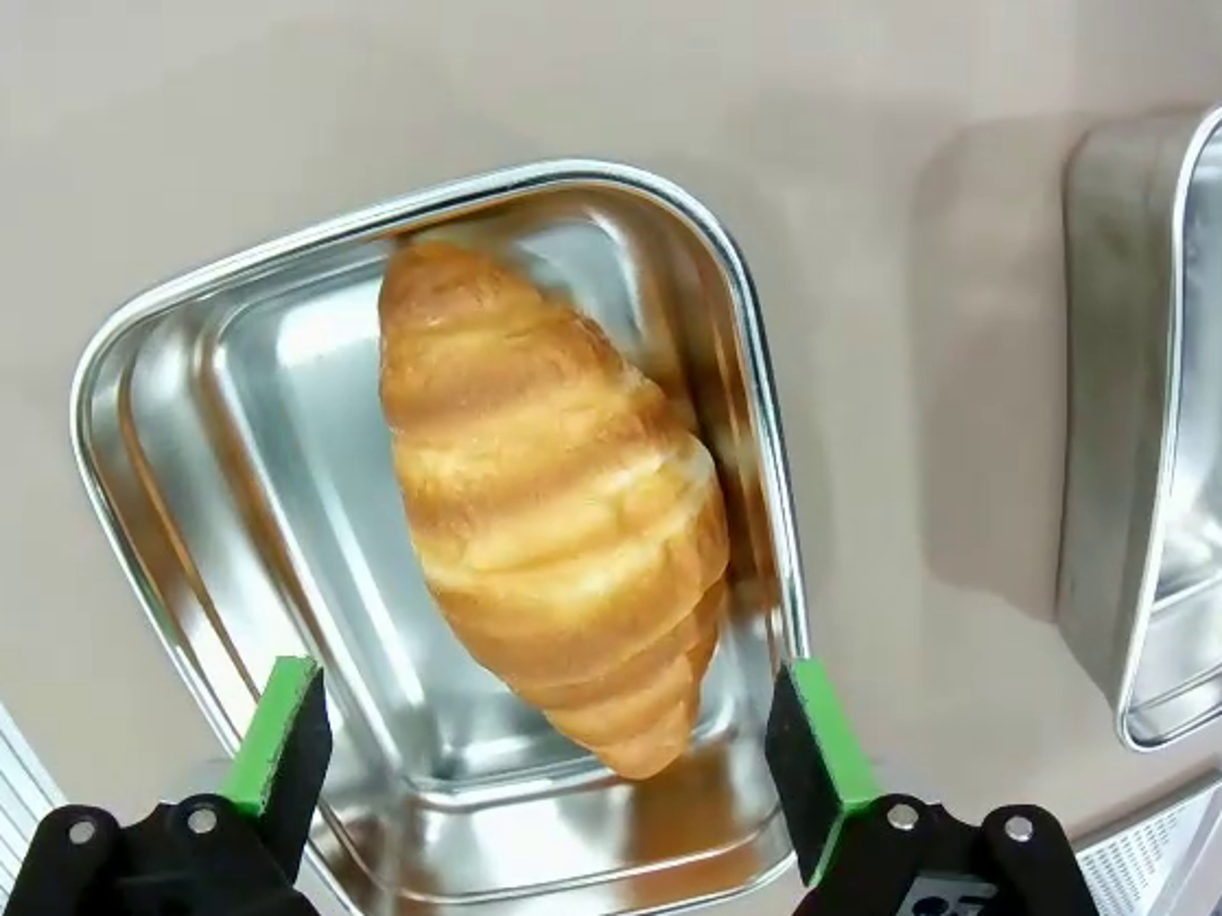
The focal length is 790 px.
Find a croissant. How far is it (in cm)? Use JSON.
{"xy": [547, 506], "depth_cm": 15.3}
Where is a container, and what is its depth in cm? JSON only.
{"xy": [175, 440], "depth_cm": 16.1}
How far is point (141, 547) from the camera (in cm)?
14.1
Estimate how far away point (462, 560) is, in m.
0.158
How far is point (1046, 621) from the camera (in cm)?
22.3
